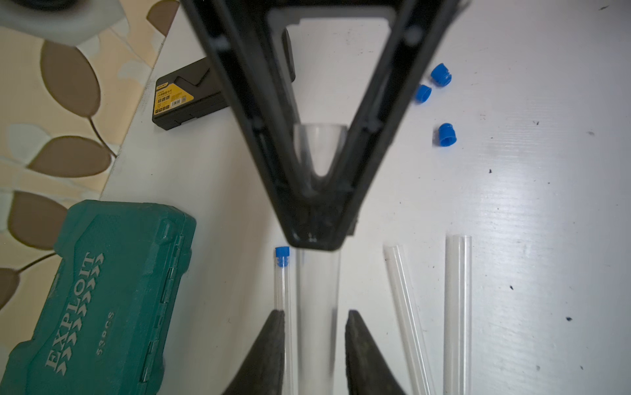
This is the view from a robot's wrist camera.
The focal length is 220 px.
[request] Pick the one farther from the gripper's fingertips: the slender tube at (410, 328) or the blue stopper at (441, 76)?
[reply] blue stopper
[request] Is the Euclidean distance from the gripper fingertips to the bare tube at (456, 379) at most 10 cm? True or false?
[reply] False
